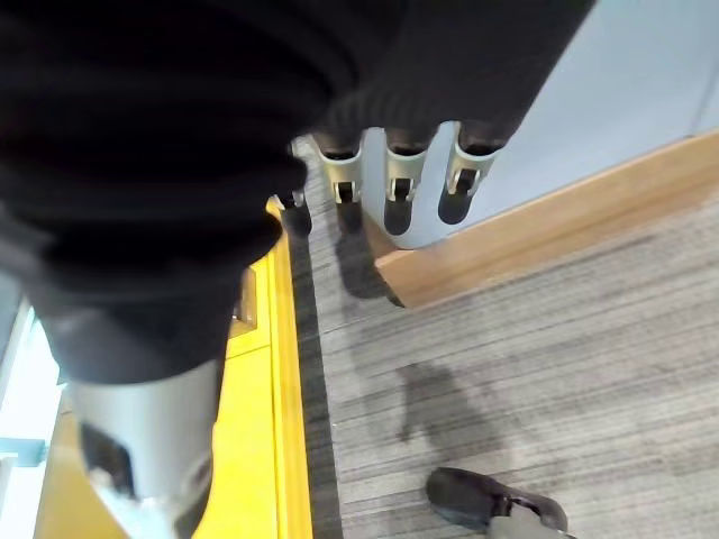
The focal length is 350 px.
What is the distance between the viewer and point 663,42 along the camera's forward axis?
313mm

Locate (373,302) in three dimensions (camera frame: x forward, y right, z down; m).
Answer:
(0.684, 0.060, 0.031)

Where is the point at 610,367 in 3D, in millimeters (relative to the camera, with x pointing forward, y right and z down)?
(520, 392, 119)

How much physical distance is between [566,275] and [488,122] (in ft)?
1.920

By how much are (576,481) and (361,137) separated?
1.871 ft

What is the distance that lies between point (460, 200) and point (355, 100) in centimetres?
12.5

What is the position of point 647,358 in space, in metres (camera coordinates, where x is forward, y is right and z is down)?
(0.508, 0.438, 0.104)

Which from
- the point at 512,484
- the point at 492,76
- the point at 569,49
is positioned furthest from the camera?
the point at 512,484

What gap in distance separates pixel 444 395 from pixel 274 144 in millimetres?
590

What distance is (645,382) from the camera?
19.65 inches

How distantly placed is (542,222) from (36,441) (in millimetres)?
1108

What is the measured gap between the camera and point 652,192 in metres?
0.491

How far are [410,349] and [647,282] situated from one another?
375 mm

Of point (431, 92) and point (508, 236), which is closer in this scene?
point (431, 92)

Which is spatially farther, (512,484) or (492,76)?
(512,484)

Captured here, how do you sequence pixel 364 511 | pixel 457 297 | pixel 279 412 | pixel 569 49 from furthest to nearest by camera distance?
1. pixel 457 297
2. pixel 364 511
3. pixel 279 412
4. pixel 569 49

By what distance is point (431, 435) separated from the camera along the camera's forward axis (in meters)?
0.565

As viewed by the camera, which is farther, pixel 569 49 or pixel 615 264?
pixel 615 264

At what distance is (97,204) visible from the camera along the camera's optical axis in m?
0.042

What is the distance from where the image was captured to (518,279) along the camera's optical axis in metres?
0.609

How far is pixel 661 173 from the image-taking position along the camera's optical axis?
458 mm

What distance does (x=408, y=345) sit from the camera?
0.630 metres

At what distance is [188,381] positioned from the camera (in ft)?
0.182
